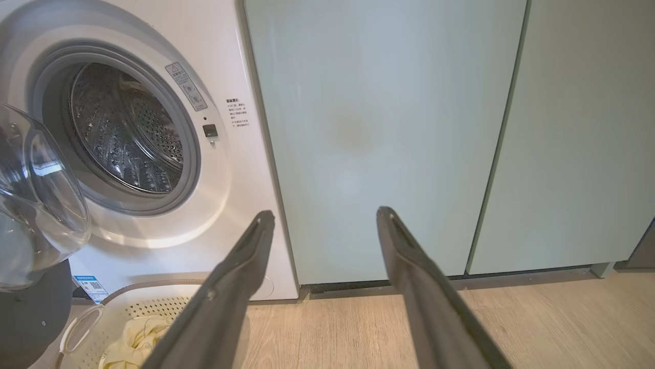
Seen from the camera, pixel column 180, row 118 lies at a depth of 43.8 cm.
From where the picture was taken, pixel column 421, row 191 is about 49.7 cm away.
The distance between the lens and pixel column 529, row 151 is 45.8 cm.
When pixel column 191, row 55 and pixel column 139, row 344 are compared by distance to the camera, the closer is pixel column 191, row 55.
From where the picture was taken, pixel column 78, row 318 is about 48.4 cm away.
